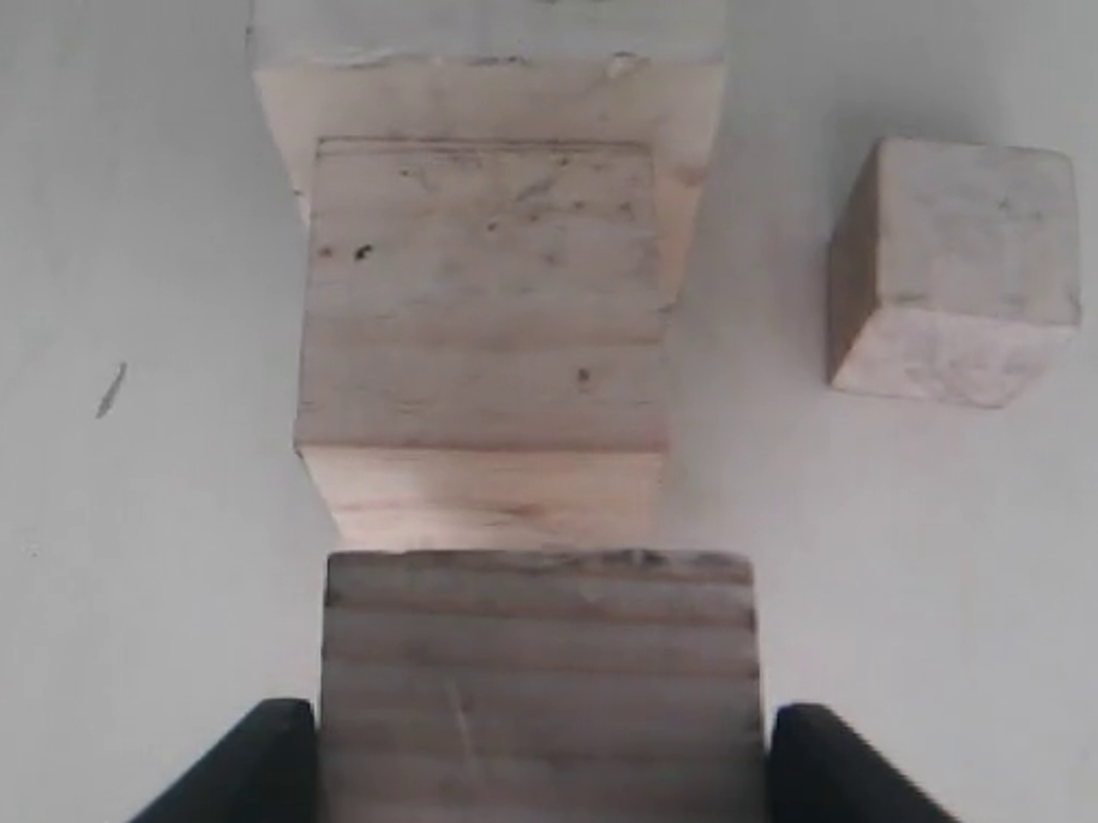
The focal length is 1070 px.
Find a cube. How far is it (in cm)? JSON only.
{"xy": [957, 241], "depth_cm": 20.6}
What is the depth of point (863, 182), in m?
0.22
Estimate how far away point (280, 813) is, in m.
0.10
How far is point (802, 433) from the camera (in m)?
0.24
